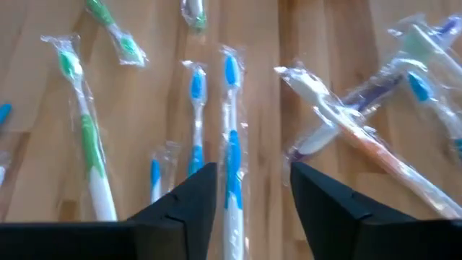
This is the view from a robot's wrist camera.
Prompt: Printing this photo line by line beginning at the top, would the handle @ 233,203 start printing later than the blue toothbrush @ 198,93?
Response: yes

Prompt: If you index the photo as a matrix with rows counted from the top, does the blue toothbrush @ 198,93 sit in a later row than the handle @ 233,203?
Response: no

